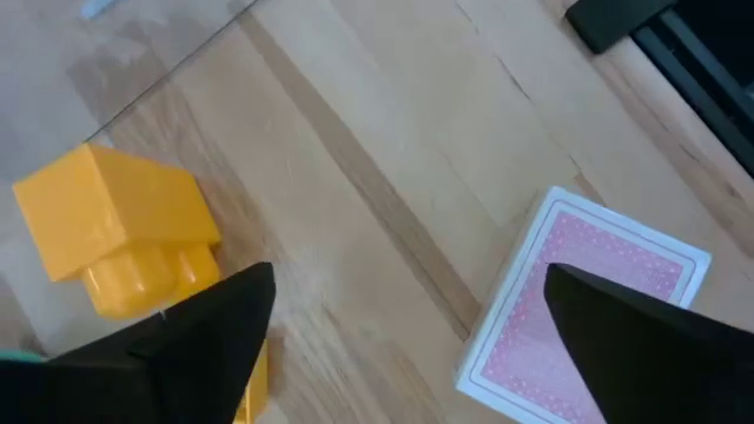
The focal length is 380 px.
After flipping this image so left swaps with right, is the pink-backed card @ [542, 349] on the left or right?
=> left
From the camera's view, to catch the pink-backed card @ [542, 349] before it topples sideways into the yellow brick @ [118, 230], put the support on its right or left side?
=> left
